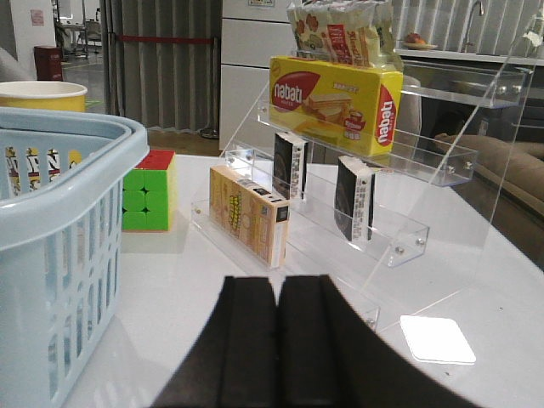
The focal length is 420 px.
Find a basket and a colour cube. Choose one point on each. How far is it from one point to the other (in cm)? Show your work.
Basket: at (68, 135), depth ≈ 37.7 cm
Colour cube: at (149, 190), depth ≈ 55.3 cm
Offset in the image plane ≈ 5.3 cm
Depth offset = 55.3 - 37.7 = 17.6 cm
Straight-line distance = sqrt(offset in the image plane^2 + depth offset^2) = sqrt(5.3^2 + 17.6^2) = 18.4 cm
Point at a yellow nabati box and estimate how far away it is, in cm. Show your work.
Position in the image: (336, 93)
Opposite edges: (328, 142), (337, 64)
Size in pixels = sqrt((337 - 328)^2 + (142 - 64)^2) = 79 px
Actual size ≈ 9.1 cm
Distance = focal length * actual size / size in pixels = 420 * 9.1 / 79 = 48.4 cm
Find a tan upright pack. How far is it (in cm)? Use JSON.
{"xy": [251, 213], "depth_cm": 51.0}
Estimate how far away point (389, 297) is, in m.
0.471
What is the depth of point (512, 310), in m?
0.466
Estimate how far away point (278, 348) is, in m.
0.087
